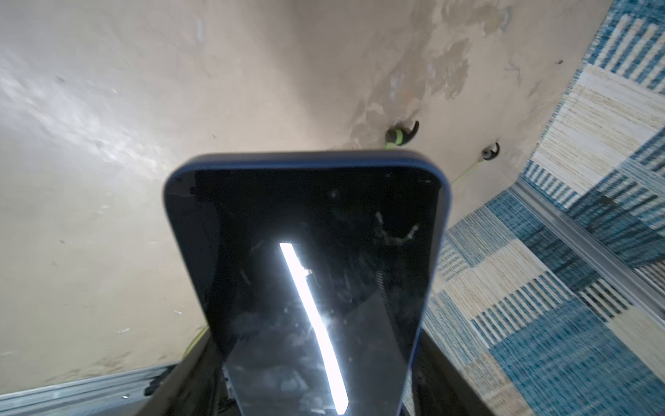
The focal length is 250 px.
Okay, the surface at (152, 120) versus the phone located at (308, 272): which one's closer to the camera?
It's the phone located at (308, 272).
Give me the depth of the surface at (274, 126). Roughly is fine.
17 centimeters, roughly.
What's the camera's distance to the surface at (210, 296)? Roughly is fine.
Looks like 8 centimeters.
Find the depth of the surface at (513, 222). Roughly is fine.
Roughly 65 centimeters.
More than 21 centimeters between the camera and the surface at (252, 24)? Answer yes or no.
no
